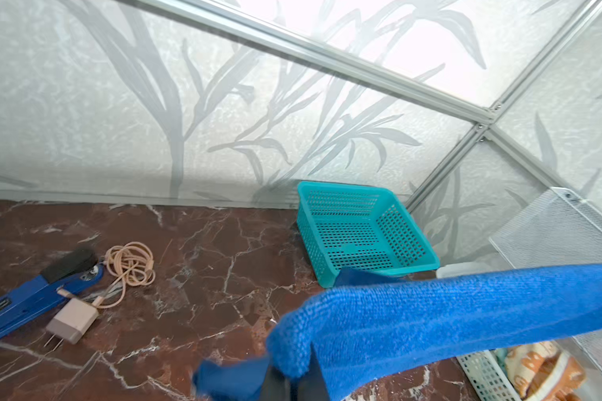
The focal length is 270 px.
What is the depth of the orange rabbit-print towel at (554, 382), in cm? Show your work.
Physical size: about 14.9 cm
Opposite edges: (515, 389), (585, 377)
Apparent size = sqrt((585 - 515)^2 + (389 - 377)^2) = 71 px
Depth = focal length * physical size / apparent size = 270 * 14.9 / 71 = 56.7 cm
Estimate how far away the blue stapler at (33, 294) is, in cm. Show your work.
Physical size: about 5.2 cm
Opposite edges: (26, 282), (44, 312)
Apparent size = sqrt((44 - 26)^2 + (312 - 282)^2) = 35 px
Depth = focal length * physical size / apparent size = 270 * 5.2 / 35 = 40.1 cm
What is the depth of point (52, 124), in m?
0.453
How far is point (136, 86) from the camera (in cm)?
45.6
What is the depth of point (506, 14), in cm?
58.1
